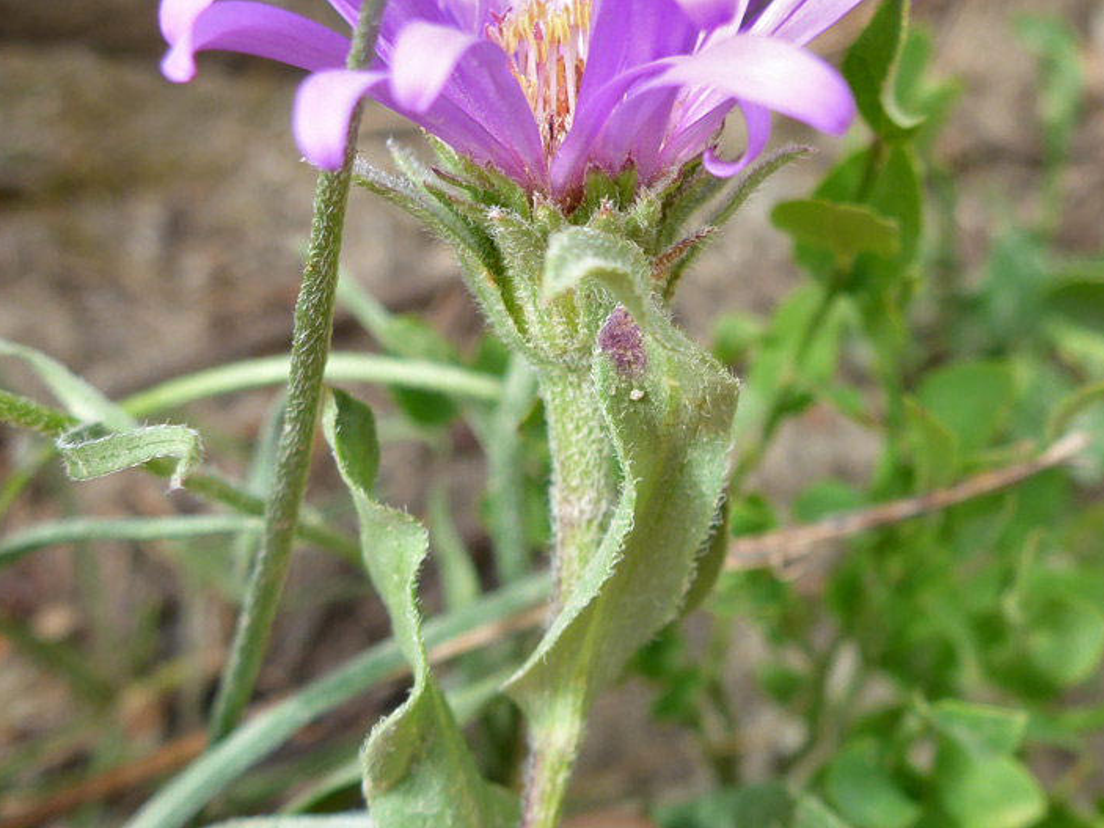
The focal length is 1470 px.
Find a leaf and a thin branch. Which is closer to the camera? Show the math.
Leaf: pixel (647, 509), depth ≈ 7.0 cm
Thin branch: pixel (888, 511), depth ≈ 9.5 cm
Compare the depths: 7.0 < 9.5
Closer: leaf
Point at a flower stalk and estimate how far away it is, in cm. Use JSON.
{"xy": [305, 365], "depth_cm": 6.7}
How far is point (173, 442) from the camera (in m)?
0.066
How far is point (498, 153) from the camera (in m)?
0.069
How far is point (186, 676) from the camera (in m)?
0.124
